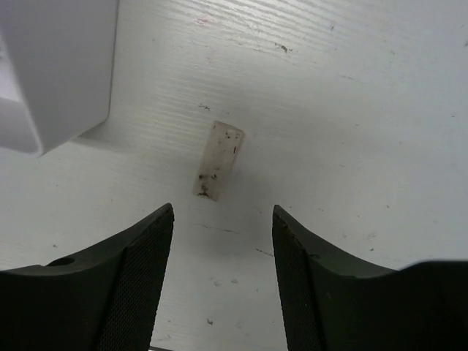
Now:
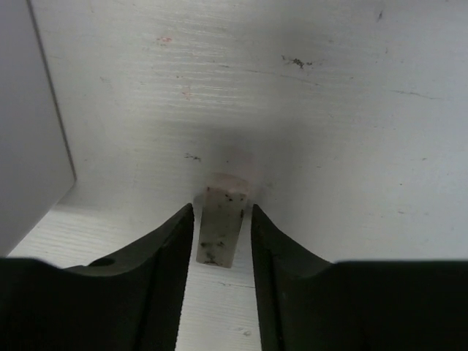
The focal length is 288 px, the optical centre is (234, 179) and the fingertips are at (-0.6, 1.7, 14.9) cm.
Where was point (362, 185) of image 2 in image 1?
[317, 141]
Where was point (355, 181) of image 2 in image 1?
[313, 138]
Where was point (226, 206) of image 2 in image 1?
[224, 142]
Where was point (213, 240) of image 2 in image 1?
[209, 172]
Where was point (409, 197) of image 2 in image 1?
[347, 154]
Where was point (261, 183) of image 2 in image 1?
[249, 133]
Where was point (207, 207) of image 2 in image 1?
[210, 142]
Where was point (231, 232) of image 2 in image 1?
[224, 166]
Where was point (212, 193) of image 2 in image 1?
[216, 130]
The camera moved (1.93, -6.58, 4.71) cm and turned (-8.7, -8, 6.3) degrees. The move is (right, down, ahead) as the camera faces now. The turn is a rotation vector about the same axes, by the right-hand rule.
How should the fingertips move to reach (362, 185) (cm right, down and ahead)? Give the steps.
Same point in image 1: (317, 141)
Lens distortion: small
Corrected for the turn = (317, 141) rotated by (8.7, 8, -6.3) degrees = (359, 80)
Disparity in y = 80 - 185 = -105 px
Pixels from centre = 80 - 179 = -99 px
Depth = (focal length × move down - pixels from centre × move ahead) / disparity = (288 × (-6.58) - (-99) × 4.71) / (-105) = (-1895.04 - (-466.29)) / (-105) = -1428.75 / (-105) = 13.6 cm
Right of the camera = (x - centre x) × depth / focal length = (362 - 234) × 13.6 / 288 = 6.0 cm
Down from the camera = (y - centre y) × depth / focal length = (185 - 179) × 13.6 / 288 = 0.3 cm
Offset = (right, down, depth) - fingertips = (6.0, 0.3, 13.6) - (-0.6, 1.7, 14.9) = (6.6, -1.4, -1.3) cm
Between the fingers? no
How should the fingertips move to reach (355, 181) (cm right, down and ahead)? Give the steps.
Same point in image 1: (313, 138)
Lens distortion: small
Corrected for the turn = (313, 138) rotated by (8.7, 8, -6.3) degrees = (354, 77)
Disparity in y = 77 - 181 = -104 px
Pixels from centre = 77 - 179 = -102 px
Depth = (focal length × move down - pixels from centre × move ahead) / disparity = (288 × (-6.58) - (-102) × 4.71) / (-104) = (-1895.04 - (-480.42)) / (-104) = -1414.62 / (-104) = 13.6 cm
Right of the camera = (x - centre x) × depth / focal length = (355 - 234) × 13.6 / 288 = 5.7 cm
Down from the camera = (y - centre y) × depth / focal length = (181 - 179) × 13.6 / 288 = 0.1 cm
Offset = (right, down, depth) - fingertips = (5.7, 0.1, 13.6) - (-0.6, 1.7, 14.9) = (6.3, -1.6, -1.3) cm
Between the fingers? no
